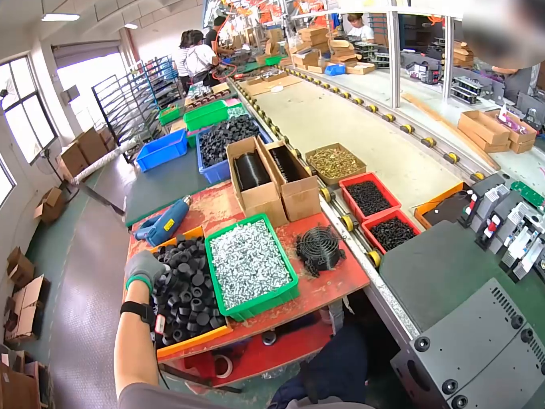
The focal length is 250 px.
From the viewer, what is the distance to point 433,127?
35.17 inches

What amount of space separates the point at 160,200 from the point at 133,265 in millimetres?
608

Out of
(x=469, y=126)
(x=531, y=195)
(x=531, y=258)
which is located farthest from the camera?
(x=469, y=126)

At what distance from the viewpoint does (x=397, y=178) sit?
82.7 cm

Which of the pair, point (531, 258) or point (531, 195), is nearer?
point (531, 258)

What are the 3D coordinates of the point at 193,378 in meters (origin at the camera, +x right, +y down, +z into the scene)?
(-0.317, 0.627, 0.704)

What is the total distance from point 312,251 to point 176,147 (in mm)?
938

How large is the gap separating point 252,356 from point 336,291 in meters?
0.537

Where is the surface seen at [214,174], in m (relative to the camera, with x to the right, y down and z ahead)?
(-0.218, -0.111, 0.901)

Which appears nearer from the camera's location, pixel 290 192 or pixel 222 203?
pixel 290 192

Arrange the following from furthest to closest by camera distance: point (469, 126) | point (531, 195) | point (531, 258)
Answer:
point (469, 126)
point (531, 195)
point (531, 258)

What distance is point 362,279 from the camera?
512 millimetres

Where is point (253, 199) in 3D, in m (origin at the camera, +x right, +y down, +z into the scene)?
(-0.050, -0.013, 0.645)

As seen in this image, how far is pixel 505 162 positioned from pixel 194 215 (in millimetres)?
1230

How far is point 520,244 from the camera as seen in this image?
35.1 cm

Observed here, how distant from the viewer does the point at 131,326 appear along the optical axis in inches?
12.51

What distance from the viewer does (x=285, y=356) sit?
2.605 ft

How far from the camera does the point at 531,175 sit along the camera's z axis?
54.7 cm

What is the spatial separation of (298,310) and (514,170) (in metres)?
0.950

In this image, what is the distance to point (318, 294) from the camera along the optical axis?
20.05 inches

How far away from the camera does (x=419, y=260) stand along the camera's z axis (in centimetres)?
47.5

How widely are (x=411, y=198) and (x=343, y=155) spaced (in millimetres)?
313

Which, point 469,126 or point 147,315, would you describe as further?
point 469,126
